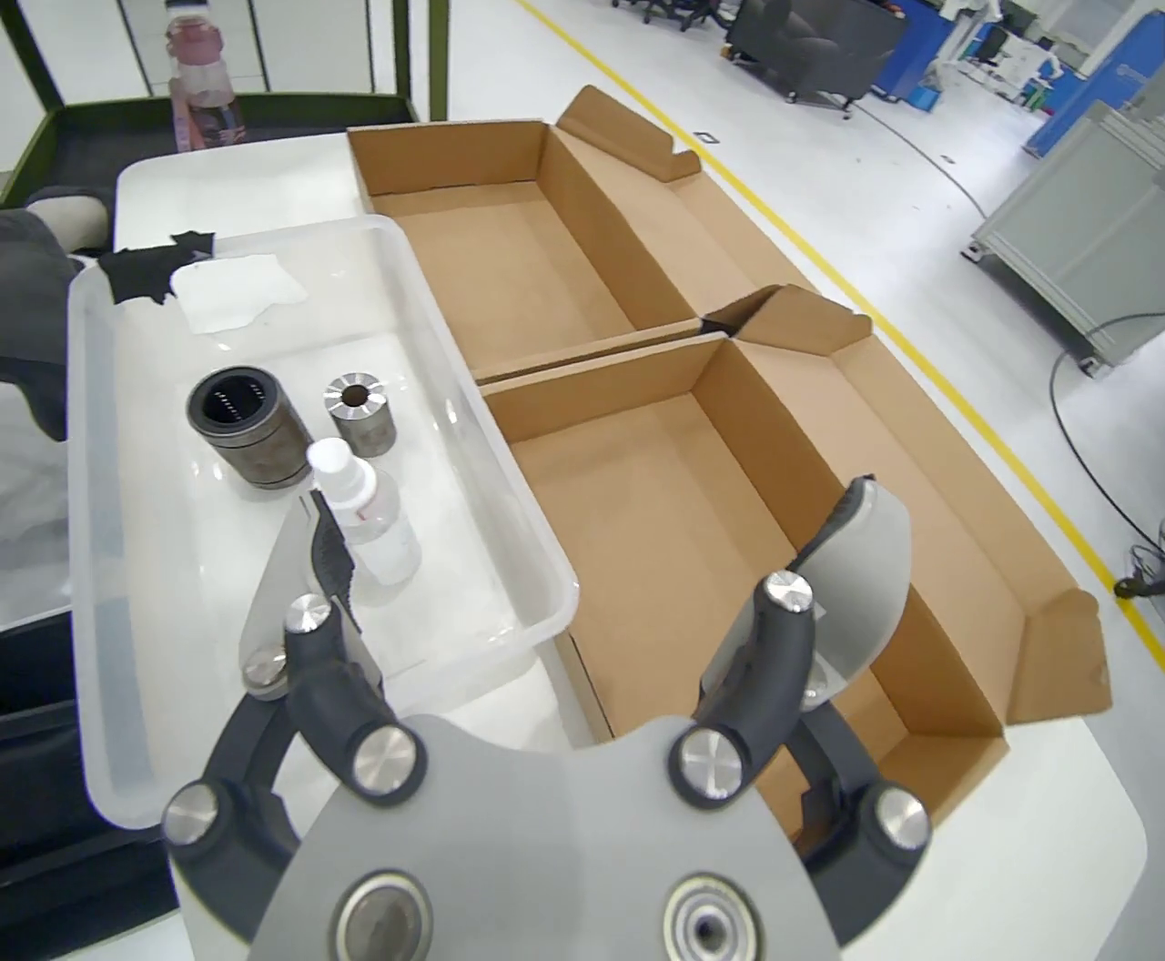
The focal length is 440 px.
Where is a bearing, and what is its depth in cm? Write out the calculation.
Position in the image: (246, 423)
Endpoints: (208, 376), (304, 475)
Size in the image = √((304 − 208)² + (475 − 376)²) = 138 px
True size ≈ 8.2 cm
Depth = focal length × true size / size in the image = 440 × 8.2 / 138 = 26.1 cm
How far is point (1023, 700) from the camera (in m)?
0.250
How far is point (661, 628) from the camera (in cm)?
29.4
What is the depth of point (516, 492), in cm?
22.0
